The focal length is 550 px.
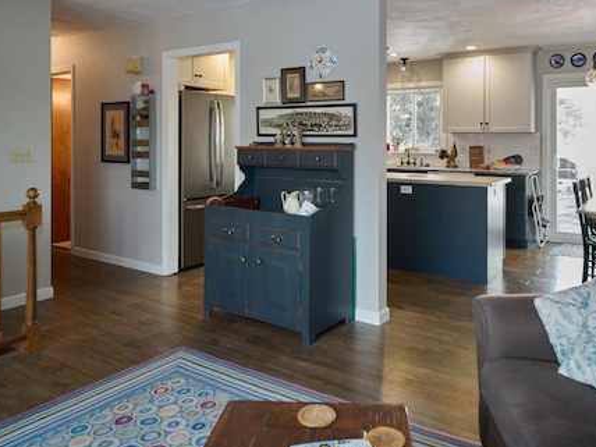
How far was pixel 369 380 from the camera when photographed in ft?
10.0

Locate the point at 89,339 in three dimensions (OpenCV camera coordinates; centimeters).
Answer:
(-139, 78, 382)

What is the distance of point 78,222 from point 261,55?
3.22 meters

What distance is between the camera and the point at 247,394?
9.44 feet

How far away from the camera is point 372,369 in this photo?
3.21m

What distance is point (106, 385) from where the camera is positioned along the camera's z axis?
3047 millimetres

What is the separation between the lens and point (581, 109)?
23.0 ft

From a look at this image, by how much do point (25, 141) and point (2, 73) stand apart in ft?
1.78

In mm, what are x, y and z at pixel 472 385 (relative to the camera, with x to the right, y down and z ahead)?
(964, 891, 2966)

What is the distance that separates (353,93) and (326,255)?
1238 mm

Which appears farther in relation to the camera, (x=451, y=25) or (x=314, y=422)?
(x=451, y=25)

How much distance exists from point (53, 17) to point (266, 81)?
96.5 inches

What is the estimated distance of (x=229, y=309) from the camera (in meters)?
4.11

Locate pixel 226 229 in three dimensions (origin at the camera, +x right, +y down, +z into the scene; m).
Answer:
(-0.52, 0.04, 4.09)

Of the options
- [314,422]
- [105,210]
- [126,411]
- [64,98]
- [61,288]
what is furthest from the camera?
[64,98]

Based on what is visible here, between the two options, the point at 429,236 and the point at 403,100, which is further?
the point at 403,100

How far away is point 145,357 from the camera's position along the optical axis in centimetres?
347

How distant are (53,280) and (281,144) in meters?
2.72

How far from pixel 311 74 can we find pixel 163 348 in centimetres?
231

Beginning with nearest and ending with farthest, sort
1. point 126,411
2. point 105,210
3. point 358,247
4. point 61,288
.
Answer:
point 126,411
point 358,247
point 61,288
point 105,210

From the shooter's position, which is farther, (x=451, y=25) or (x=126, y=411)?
(x=451, y=25)

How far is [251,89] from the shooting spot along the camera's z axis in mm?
4777

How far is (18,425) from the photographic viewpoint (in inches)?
103
